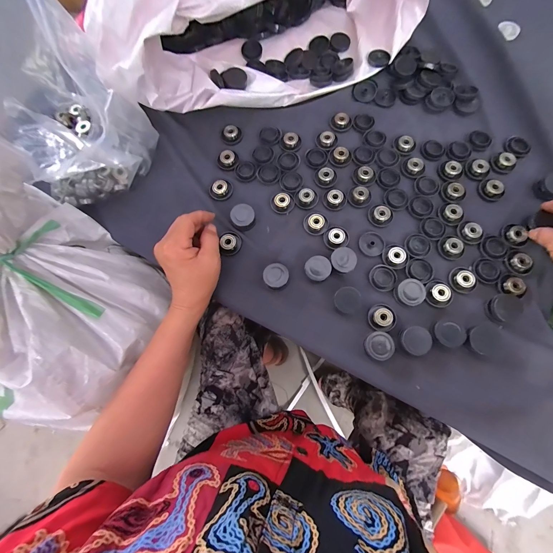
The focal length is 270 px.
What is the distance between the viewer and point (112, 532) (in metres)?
0.216

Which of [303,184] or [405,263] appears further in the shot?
[303,184]

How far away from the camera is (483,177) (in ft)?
1.264

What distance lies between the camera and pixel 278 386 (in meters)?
0.778

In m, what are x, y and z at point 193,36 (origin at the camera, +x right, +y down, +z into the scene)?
(-0.140, -0.406, 0.463)

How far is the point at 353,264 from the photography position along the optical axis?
348mm

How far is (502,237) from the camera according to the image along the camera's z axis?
1.184 feet

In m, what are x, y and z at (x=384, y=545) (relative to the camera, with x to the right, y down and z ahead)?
(0.085, 0.211, 0.215)

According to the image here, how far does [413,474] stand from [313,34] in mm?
687

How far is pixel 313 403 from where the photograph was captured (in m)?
0.758

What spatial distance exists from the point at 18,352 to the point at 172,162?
311mm

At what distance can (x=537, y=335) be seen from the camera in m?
0.325

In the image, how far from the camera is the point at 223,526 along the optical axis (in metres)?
0.209

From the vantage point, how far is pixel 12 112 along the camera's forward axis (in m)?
0.357

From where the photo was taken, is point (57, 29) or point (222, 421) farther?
point (222, 421)

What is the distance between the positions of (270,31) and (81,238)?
1.437 feet

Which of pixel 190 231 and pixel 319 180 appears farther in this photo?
pixel 319 180

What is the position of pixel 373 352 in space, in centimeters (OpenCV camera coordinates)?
(11.2, 8.7, 31.6)

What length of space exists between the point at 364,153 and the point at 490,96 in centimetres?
21.6

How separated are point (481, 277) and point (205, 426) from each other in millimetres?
432

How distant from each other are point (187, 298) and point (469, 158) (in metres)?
0.437
